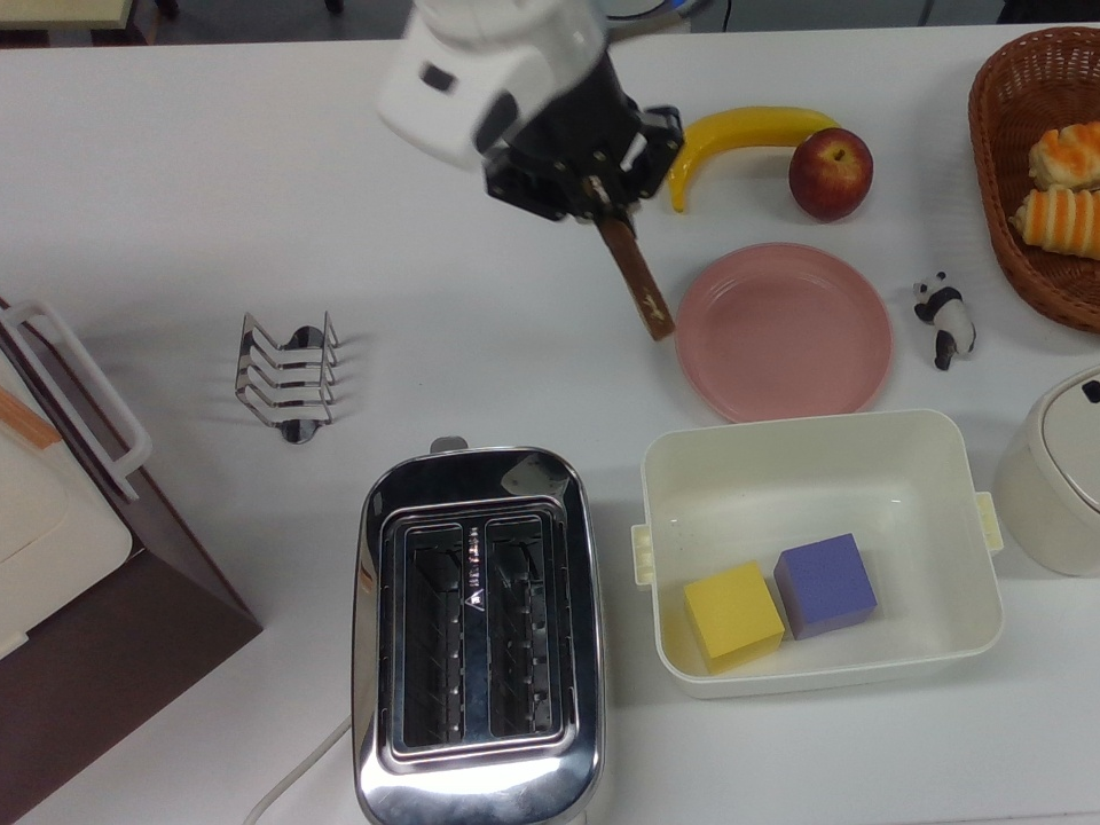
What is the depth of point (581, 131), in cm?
57.4
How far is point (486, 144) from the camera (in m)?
0.522
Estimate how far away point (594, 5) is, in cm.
52.4
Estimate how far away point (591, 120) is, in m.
0.573
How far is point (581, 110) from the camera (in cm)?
56.2
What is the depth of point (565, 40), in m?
0.513
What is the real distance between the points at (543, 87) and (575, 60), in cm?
2.2
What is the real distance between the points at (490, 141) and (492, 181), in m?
0.118
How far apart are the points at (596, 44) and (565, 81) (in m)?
0.027
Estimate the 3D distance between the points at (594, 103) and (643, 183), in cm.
9.8
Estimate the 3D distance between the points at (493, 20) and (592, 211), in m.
0.201
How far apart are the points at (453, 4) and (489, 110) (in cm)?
5.2
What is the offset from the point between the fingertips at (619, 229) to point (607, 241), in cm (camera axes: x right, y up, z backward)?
-0.7, -1.0, 0.9
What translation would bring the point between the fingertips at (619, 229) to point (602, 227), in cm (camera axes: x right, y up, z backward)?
-1.0, -0.3, 2.4
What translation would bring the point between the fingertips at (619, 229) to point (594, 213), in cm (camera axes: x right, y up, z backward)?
-1.4, 0.3, 4.0
